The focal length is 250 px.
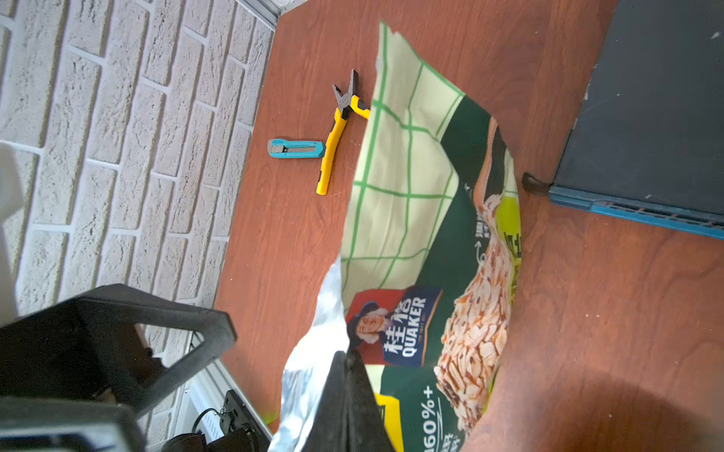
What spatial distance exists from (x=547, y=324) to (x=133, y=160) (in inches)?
26.49

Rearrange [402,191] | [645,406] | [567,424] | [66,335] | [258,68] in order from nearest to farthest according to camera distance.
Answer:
[402,191] → [66,335] → [645,406] → [567,424] → [258,68]

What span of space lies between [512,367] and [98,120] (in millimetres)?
686

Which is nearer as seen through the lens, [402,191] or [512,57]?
[402,191]

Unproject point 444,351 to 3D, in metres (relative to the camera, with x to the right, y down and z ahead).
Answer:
(0.048, 0.061, 0.128)

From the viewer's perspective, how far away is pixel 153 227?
0.53 meters

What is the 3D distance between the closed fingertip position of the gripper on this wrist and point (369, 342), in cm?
1.4

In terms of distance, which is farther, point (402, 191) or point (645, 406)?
point (645, 406)

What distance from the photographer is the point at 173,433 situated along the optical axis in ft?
2.08

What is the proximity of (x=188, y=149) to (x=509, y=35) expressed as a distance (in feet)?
1.95

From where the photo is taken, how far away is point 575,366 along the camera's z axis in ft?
0.64

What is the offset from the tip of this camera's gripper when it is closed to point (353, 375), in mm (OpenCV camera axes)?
(1, -6, -17)

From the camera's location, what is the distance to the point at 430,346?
0.12 meters

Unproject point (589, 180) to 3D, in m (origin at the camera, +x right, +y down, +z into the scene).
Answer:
(0.162, -0.026, 0.171)

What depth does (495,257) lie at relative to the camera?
0.15 m

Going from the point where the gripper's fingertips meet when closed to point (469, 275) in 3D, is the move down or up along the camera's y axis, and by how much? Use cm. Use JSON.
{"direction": "up", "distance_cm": 2.5}

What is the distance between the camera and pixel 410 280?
0.11 meters

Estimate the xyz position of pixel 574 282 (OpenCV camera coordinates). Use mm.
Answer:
(179, 45, 202)

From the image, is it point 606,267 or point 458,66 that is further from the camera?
point 458,66

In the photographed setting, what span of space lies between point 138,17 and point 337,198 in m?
0.49

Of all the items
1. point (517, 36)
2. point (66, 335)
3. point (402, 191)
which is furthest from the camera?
point (517, 36)

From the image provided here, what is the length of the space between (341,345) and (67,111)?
0.60 m

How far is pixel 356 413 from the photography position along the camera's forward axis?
65mm

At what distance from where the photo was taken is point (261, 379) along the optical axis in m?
0.44

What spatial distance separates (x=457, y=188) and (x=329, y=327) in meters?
0.08

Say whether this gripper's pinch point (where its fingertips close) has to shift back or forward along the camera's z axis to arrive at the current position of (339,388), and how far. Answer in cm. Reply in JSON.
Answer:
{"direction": "back", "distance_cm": 2.1}

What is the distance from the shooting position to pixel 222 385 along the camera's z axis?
51.2 cm
